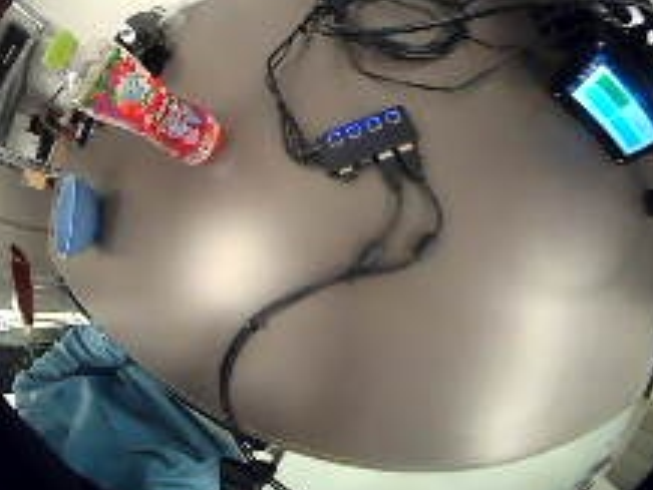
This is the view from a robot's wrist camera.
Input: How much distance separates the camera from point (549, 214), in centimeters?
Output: Point (549, 214) is at a depth of 13.6 cm.
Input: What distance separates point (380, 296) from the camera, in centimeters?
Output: In camera coordinates, point (380, 296) has a depth of 17.9 cm.
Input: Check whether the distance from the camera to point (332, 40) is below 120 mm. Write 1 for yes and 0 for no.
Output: 0
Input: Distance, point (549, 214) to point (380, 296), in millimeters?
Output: The direct distance between point (549, 214) and point (380, 296) works out to 160 mm.
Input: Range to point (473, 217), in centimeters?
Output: The depth of point (473, 217) is 15.7 cm.
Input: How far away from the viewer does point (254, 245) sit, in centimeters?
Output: In this image, the depth of point (254, 245) is roughly 21.4 cm.
